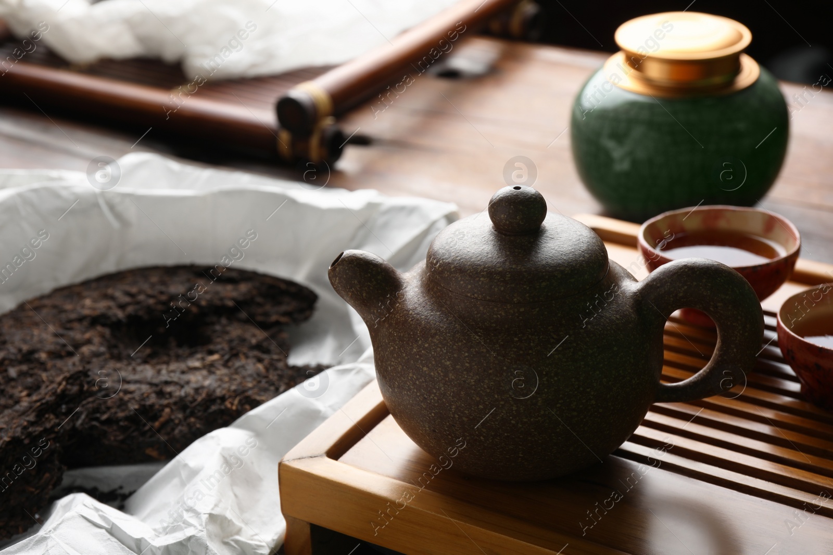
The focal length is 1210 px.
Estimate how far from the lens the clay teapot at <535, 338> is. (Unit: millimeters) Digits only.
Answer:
393
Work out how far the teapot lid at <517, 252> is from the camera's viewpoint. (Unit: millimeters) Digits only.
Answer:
397
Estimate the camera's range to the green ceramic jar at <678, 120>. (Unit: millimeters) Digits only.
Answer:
613
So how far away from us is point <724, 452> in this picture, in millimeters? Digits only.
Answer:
436
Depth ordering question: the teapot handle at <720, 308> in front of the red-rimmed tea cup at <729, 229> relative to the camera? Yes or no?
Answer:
yes
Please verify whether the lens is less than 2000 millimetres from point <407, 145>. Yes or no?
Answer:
yes
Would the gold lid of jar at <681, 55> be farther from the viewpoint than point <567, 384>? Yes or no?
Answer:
yes
